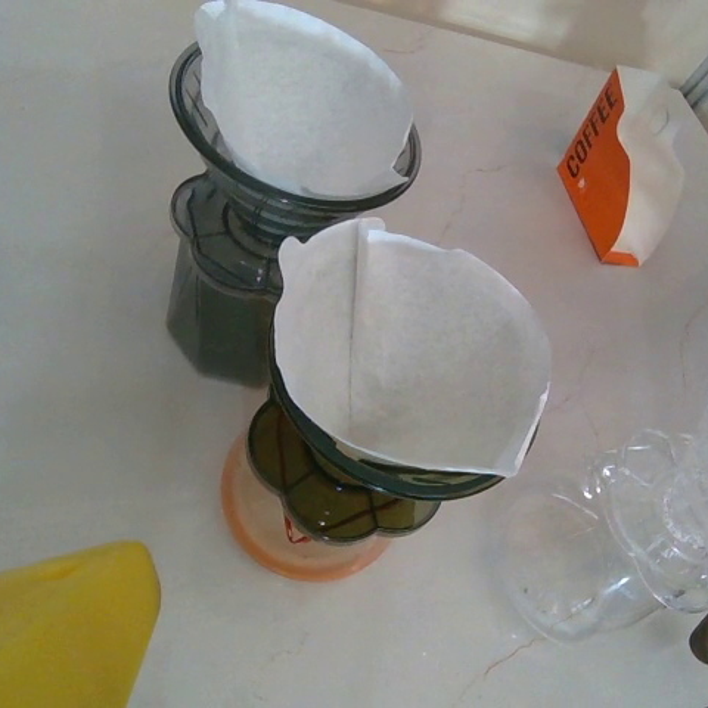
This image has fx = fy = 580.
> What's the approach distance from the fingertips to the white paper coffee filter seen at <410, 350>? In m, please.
Roughly 0.151 m.
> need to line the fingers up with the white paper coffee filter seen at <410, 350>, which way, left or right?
It's left for the white paper coffee filter seen at <410, 350>.
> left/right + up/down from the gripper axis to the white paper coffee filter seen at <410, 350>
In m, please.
The sideways and vertical offset from the gripper's axis to the white paper coffee filter seen at <410, 350> is 0.013 m to the left and 0.032 m down.
